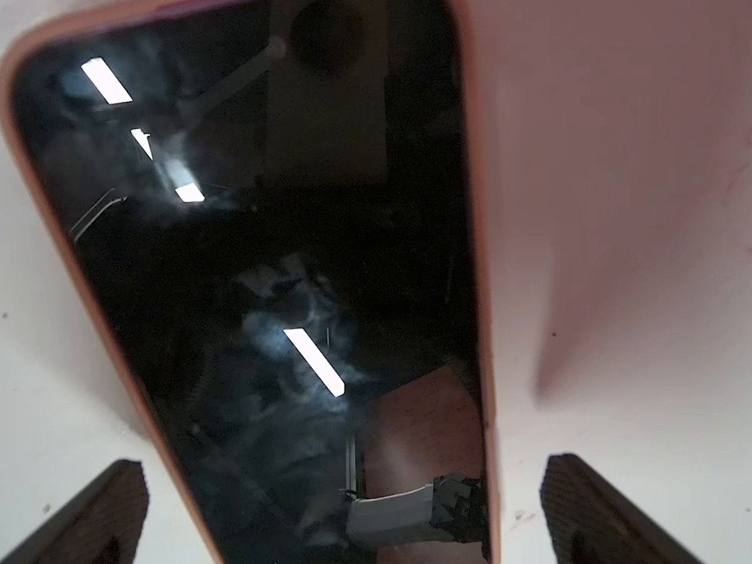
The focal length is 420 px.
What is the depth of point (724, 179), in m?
0.088
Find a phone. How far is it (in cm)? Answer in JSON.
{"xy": [243, 124], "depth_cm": 7.5}
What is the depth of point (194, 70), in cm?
7.1
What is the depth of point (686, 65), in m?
0.079
